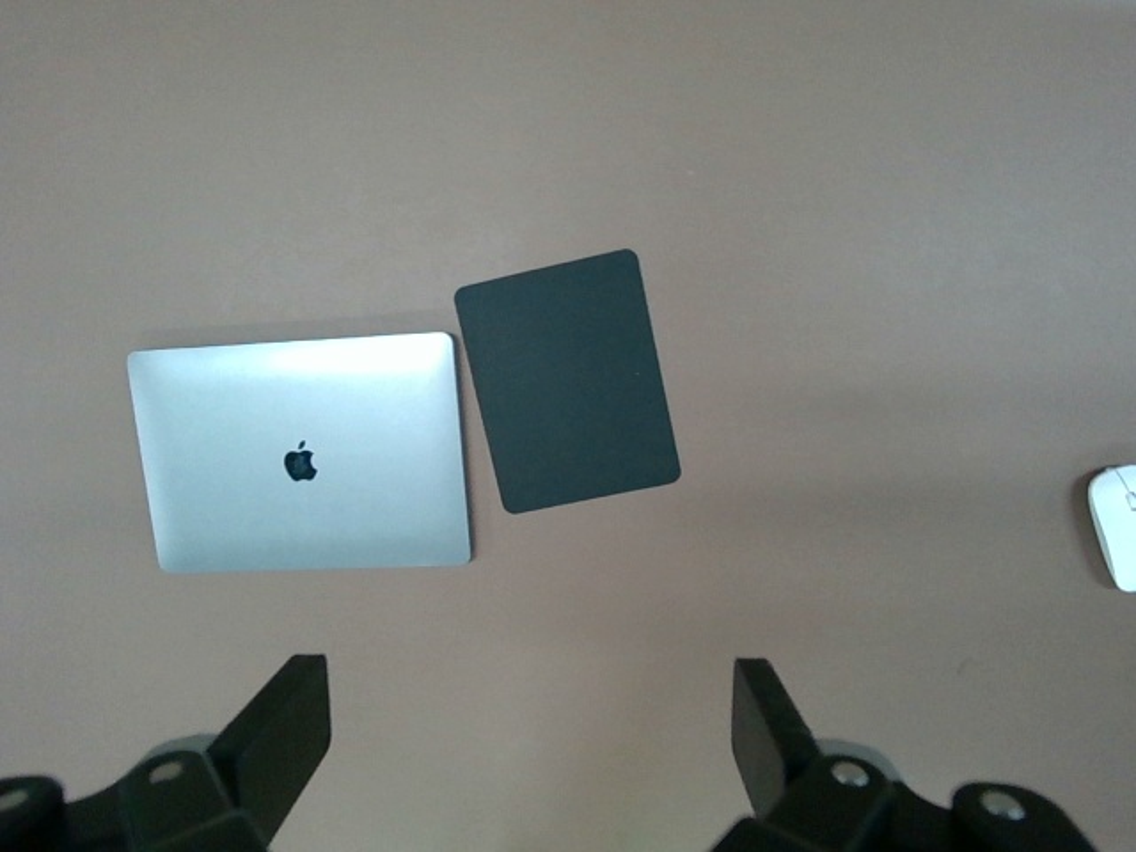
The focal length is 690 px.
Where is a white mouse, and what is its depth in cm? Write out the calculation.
Position in the image: (1110, 489)
Edge pixels: (1112, 467), (1112, 574)
Apparent span = 574 - 467 = 107 px
True span: about 9.3 cm
Distance = focal length * true span / apparent span = 690 * 9.3 / 107 = 60.0 cm
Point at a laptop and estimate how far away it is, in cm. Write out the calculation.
Position in the image: (306, 453)
Edge pixels: (145, 467), (462, 447)
Apparent span = sqrt((462 - 145)^2 + (467 - 447)^2) = 318 px
True span: about 30.4 cm
Distance = focal length * true span / apparent span = 690 * 30.4 / 318 = 66.0 cm
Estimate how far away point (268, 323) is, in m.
0.620
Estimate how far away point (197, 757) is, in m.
0.107
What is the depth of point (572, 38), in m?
0.567
